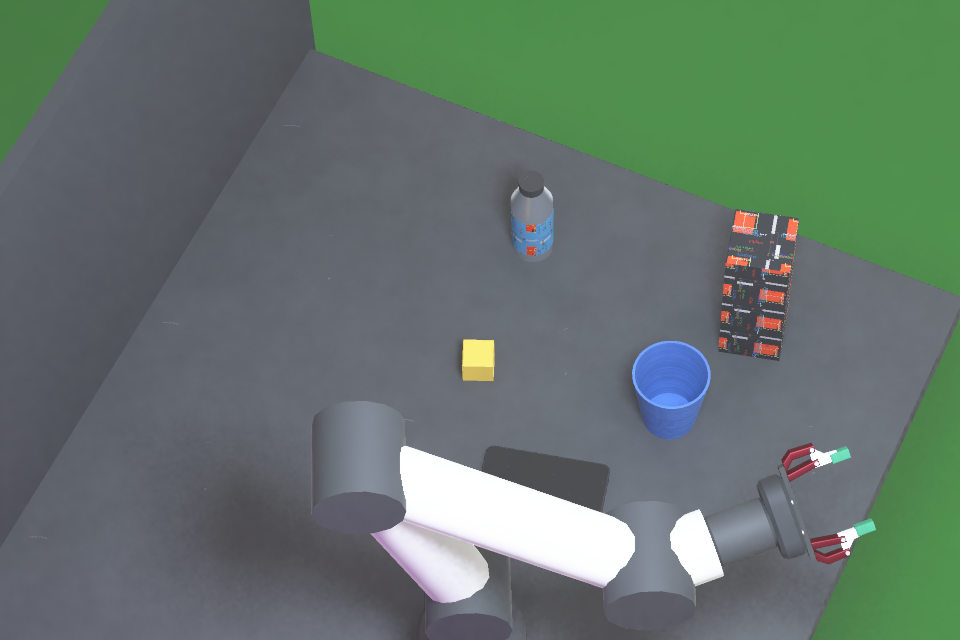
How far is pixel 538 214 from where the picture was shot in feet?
11.407

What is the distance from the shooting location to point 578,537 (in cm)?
295.2

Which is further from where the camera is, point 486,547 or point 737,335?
point 737,335

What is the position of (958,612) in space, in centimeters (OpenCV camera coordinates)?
(69.6, 42.5, 426.6)

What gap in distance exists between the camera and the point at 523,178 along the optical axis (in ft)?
11.343

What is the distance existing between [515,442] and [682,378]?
0.687 ft

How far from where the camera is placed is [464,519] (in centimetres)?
292.7

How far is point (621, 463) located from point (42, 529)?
0.676 m

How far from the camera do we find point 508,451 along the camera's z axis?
3423 millimetres

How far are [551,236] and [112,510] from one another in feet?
2.034

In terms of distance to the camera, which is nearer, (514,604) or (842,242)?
(514,604)

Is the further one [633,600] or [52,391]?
[52,391]

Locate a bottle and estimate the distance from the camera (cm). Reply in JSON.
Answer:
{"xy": [532, 218], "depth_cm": 347.9}

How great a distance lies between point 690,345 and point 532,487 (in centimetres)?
24.6

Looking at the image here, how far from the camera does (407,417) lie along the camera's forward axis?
3.459 metres

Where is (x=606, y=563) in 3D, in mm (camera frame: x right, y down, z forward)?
(128, 246, 2961)

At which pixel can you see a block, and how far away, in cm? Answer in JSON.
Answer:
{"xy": [478, 360], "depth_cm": 345.3}

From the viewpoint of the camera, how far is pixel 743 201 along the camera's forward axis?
4.637m

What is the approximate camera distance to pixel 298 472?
3426 millimetres
